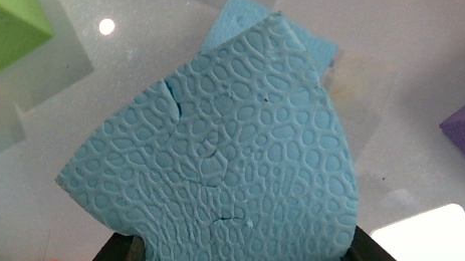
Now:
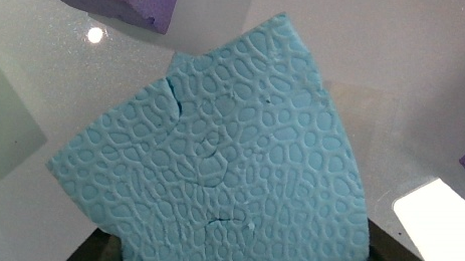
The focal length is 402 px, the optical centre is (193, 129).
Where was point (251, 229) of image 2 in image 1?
moved
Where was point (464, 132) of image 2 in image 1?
[446, 104]
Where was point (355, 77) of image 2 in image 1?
[364, 49]
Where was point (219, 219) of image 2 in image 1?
moved
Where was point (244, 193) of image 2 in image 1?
moved
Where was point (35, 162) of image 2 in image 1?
[81, 87]
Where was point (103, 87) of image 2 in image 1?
[151, 31]
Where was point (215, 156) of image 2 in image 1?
moved
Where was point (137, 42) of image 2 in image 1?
out of view
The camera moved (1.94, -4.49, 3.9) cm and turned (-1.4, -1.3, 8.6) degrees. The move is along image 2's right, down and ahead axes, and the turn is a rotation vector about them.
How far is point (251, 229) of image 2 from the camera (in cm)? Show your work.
In image 1: it moved, so can't triangulate
Depth: about 8.1 cm
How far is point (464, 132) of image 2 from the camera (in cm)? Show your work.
In image 1: (446, 104)
Lens distortion: small
Corrected for the turn = (446, 104) rotated by (1.4, 1.3, -8.6) degrees = (452, 55)
Disparity in y = 55 - 132 = -77 px
Pixels from centre = 55 - 129 = -74 px
Depth = (focal length * move down - pixels from centre * move ahead) / disparity = (402 * (-4.49) - (-74) * 3.9) / (-77) = (-1804.98 - (-288.6)) / (-77) = -1516.38 / (-77) = 19.7 cm
